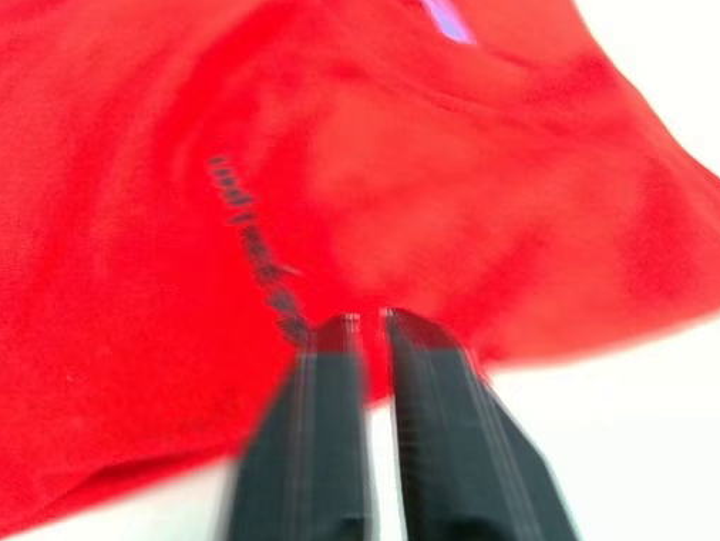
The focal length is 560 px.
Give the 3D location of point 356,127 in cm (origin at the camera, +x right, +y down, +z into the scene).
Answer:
(-0.1, -4.4, 17.0)

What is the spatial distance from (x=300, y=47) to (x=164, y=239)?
0.086m

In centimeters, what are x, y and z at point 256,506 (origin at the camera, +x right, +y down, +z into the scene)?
(-1.1, 2.6, 6.1)

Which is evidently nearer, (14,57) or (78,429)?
(78,429)

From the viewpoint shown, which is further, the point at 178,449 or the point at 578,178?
the point at 578,178

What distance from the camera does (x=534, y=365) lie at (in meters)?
0.146

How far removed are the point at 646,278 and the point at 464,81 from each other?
0.278 feet

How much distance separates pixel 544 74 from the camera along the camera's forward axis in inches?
7.66

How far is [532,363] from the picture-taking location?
0.146 meters

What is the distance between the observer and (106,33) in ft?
0.550

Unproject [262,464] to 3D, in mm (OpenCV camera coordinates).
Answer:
(-11, 22, 64)

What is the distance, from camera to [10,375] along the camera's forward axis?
0.121 meters

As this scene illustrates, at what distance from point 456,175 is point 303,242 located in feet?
0.171

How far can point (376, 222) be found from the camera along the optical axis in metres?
0.153

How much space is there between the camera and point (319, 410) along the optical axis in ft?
0.224

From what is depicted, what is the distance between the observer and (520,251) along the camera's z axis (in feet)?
0.514

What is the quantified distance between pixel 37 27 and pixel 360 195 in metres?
0.114

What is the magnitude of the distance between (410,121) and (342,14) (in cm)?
4.8

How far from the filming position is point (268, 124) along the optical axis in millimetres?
167

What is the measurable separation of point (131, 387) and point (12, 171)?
0.234 feet
